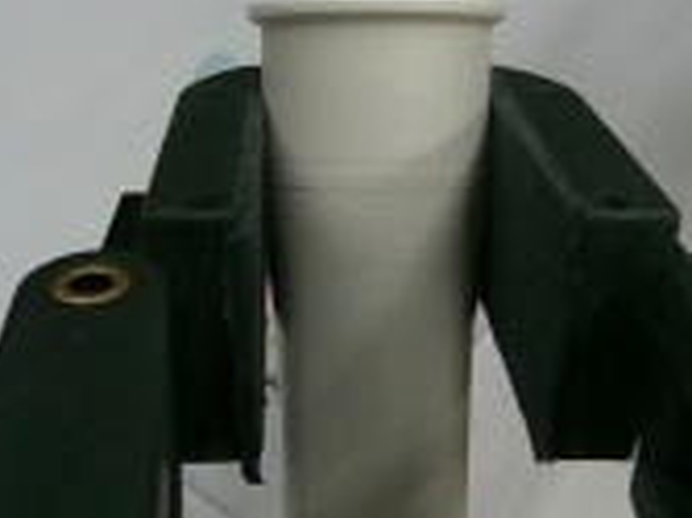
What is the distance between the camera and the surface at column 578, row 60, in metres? Maybe 0.418 m.
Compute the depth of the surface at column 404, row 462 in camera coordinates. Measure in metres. Estimated at 0.095 m.
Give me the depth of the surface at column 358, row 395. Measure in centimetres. I'd say 9.1 cm.
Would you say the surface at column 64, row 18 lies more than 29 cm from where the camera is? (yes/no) yes
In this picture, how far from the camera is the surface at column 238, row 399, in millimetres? Roughly 77 mm from the viewpoint.
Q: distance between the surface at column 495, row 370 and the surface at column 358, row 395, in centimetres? It comes to 23.5 cm.
